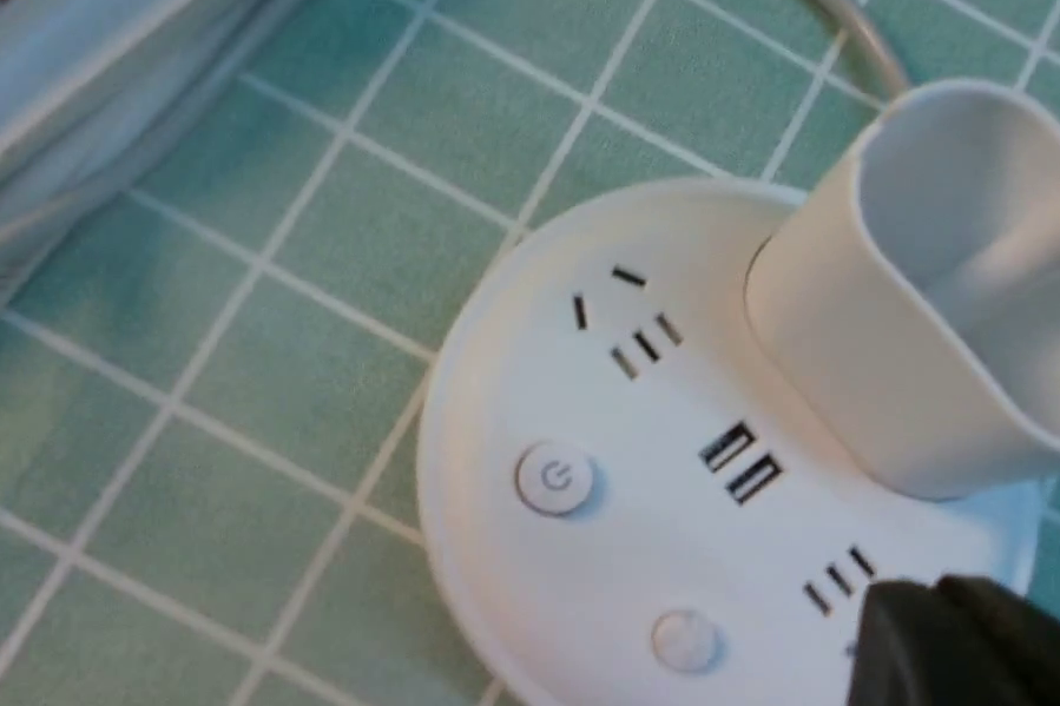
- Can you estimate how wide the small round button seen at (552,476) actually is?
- 0.015 m
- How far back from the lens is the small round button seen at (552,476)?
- 0.213 m
